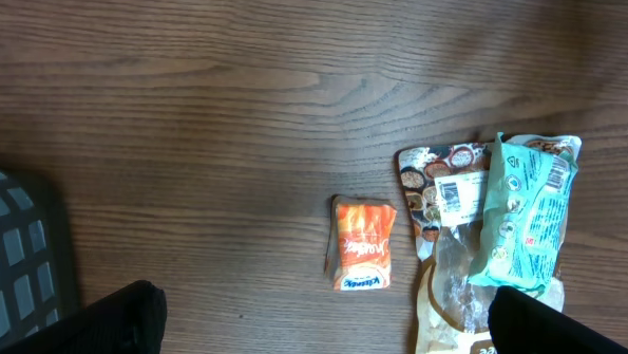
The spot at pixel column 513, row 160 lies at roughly 10.1 in from the camera.
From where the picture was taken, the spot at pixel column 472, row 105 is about 11.5 in away.
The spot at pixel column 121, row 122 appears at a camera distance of 11.2 in.
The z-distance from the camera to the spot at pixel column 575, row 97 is 11.6 in.
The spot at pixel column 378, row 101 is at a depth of 11.4 in.
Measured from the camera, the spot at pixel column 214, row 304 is 12.2 in away.
